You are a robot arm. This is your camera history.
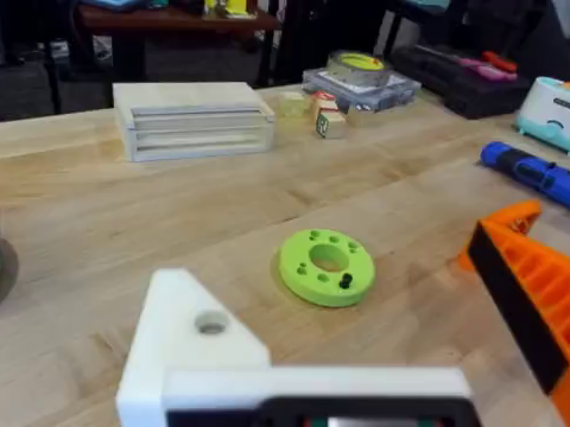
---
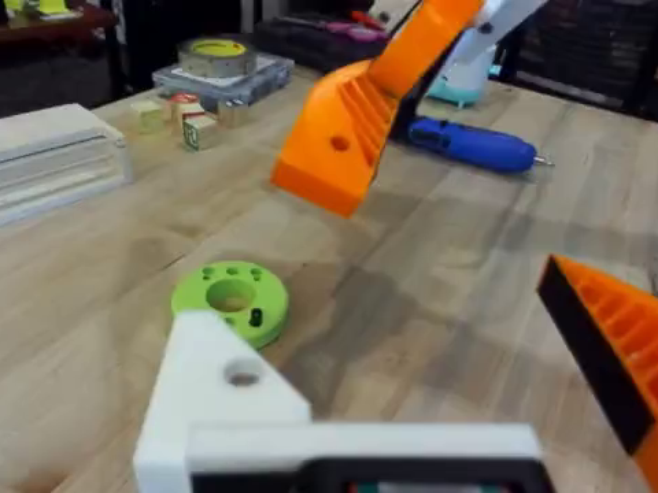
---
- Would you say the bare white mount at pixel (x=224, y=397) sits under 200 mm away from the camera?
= yes
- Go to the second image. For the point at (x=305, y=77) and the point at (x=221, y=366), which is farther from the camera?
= point at (x=305, y=77)
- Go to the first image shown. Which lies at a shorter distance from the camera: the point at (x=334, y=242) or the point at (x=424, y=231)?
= point at (x=334, y=242)
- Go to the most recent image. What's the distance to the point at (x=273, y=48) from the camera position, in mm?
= 864
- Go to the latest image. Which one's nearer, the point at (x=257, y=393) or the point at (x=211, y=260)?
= point at (x=257, y=393)
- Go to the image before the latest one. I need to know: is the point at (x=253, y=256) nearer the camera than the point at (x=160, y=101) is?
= yes
